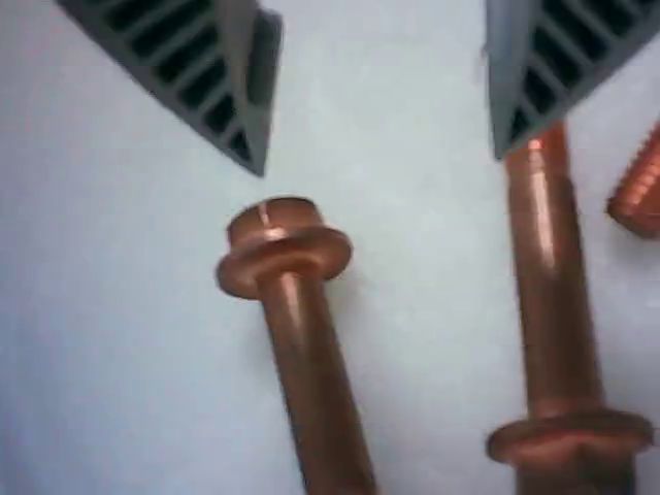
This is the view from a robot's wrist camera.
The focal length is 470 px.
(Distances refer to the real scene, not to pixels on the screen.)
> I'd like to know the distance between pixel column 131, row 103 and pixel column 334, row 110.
About 2.4 inches apart.
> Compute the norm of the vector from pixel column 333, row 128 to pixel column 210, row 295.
It comes to 2.7 inches.
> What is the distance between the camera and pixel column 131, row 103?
Estimated at 5.3 inches.
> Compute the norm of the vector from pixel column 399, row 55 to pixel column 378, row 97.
Around 0.5 inches, point to point.
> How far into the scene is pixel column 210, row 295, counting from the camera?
Around 6.3 inches.
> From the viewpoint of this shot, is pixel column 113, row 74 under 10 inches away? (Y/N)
Y.
